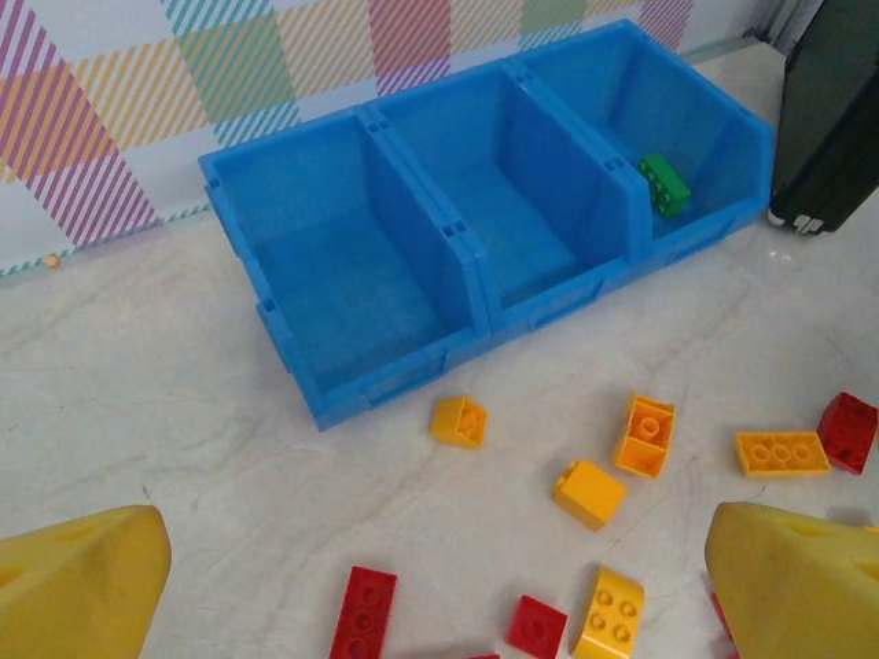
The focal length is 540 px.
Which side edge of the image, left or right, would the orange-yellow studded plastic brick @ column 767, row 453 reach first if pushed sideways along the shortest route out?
Right
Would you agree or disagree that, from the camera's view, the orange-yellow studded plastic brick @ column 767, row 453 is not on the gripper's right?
Disagree
